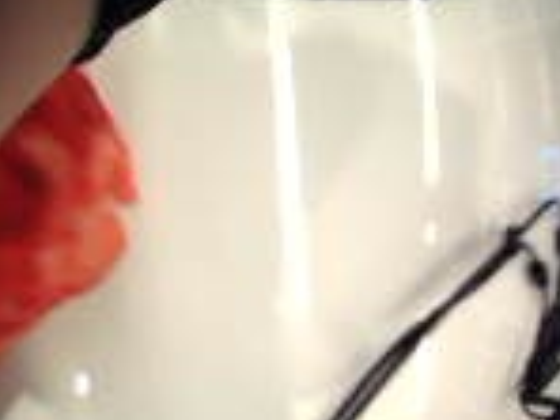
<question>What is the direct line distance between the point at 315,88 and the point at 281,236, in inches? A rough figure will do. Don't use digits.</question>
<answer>two inches</answer>
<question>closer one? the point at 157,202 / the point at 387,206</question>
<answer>the point at 157,202</answer>
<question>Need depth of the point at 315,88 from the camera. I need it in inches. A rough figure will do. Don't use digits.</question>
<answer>four inches</answer>
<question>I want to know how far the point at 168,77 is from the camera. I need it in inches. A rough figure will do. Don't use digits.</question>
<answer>three inches</answer>
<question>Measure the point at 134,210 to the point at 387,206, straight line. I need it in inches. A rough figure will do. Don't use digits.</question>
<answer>three inches</answer>
